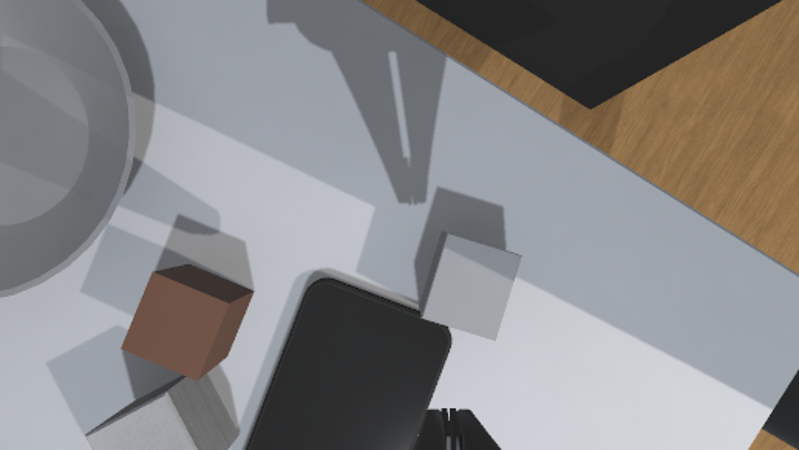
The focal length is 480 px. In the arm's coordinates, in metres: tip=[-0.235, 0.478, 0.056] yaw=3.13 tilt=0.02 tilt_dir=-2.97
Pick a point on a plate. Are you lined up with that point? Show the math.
Plate: at (5, 127)
Where the gripper would land: (429, 342)
Gap right in the image ~ -0.202 m
Gap up in the image ~ 0.103 m
Image right, in the arm's axes = (cos(yaw), sin(yaw)) = (cos(3.13), sin(3.13)) = (-1.000, 0.012)
Image up, in the arm's axes = (-sin(yaw), cos(yaw)) = (-0.012, -1.000)
Move = gap right * image right + gap up * image up = -0.202 * (-1.000, 0.012) + 0.103 * (-0.012, -1.000) = (0.201, -0.105) m
Target = tip + move = (-0.235, 0.478) + (0.201, -0.105) = (-0.034, 0.373) m
Distance to move = sqrt(0.201**2 + (-0.105)**2) = 0.227 m
Lined up (within 0.02 m)? 0.227 >= 0.02, so no
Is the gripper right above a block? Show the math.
Block: at (469, 285)
Where the gripper would land: (429, 342)
Gap right in the image ~ 0.016 m
Gap up in the image ~ 0.029 m
Image right, in the arm's axes = (cos(yaw), sin(yaw)) = (cos(3.13), sin(3.13)) = (-1.000, 0.012)
Image up, in the arm's axes = (-sin(yaw), cos(yaw)) = (-0.012, -1.000)
Move = gap right * image right + gap up * image up = 0.016 * (-1.000, 0.012) + 0.029 * (-0.012, -1.000) = (-0.016, -0.029) m
Target = tip + move = (-0.235, 0.478) + (-0.016, -0.029) = (-0.251, 0.449) m
Distance to move = sqrt((-0.016)**2 + (-0.029)**2) = 0.033 m
Lined up (within 0.02 m)? 0.033 >= 0.02, so no
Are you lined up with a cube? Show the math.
Cube: at (163, 441)
Where the gripper would land: (429, 342)
Gap right in the image ~ -0.111 m
Gap up in the image ~ -0.032 m
Image right, in the arm's axes = (cos(yaw), sin(yaw)) = (cos(3.13), sin(3.13)) = (-1.000, 0.012)
Image up, in the arm's axes = (-sin(yaw), cos(yaw)) = (-0.012, -1.000)
Move = gap right * image right + gap up * image up = -0.111 * (-1.000, 0.012) + (-0.032) * (-0.012, -1.000) = (0.111, 0.031) m
Target = tip + move = (-0.235, 0.478) + (0.111, 0.031) = (-0.124, 0.509) m
Distance to move = sqrt(0.111**2 + 0.031**2) = 0.115 m
Lined up (within 0.02 m)? 0.115 >= 0.02, so no
